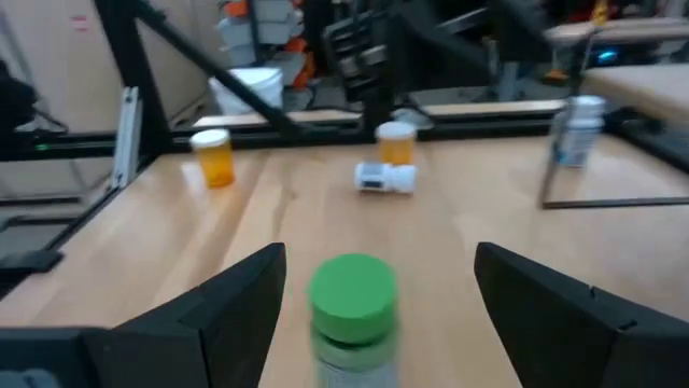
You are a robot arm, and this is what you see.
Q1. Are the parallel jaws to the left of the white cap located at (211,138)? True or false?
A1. False.

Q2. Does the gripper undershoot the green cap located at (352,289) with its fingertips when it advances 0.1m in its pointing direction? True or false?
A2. False.

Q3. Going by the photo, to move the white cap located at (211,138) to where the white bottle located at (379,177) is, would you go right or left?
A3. right

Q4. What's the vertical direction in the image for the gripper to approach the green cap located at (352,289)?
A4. down

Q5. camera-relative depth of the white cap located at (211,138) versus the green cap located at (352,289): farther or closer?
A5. farther

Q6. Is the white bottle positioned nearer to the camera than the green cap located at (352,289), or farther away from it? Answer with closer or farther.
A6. farther

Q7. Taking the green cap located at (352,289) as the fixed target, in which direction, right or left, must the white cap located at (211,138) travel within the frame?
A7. right

